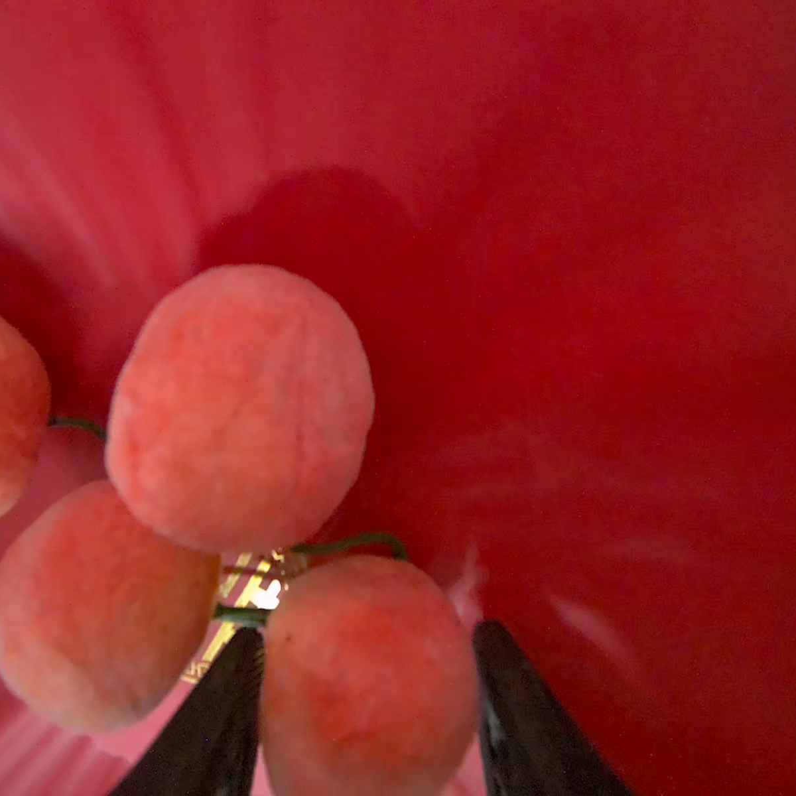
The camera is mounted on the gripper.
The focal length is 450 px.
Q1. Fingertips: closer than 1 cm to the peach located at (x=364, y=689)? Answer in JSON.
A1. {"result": false}

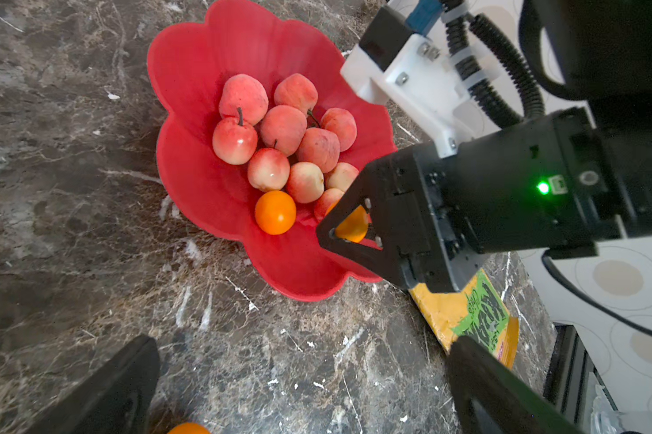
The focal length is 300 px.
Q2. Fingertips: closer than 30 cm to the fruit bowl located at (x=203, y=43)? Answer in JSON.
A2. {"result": true}

